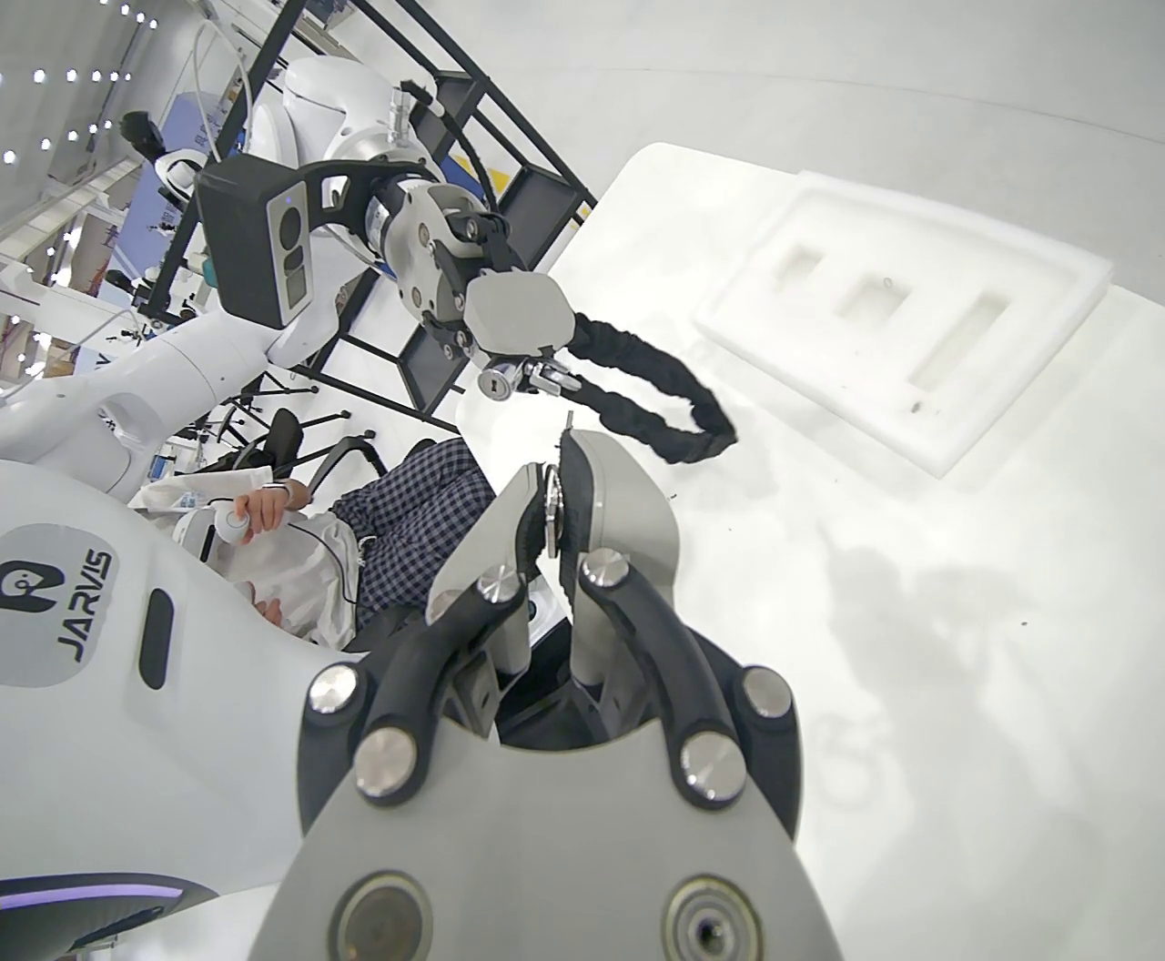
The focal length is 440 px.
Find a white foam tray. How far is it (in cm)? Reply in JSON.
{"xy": [904, 311], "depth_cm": 37.8}
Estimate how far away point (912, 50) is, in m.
1.059
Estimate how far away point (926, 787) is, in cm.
30.6
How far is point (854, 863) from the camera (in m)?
0.319
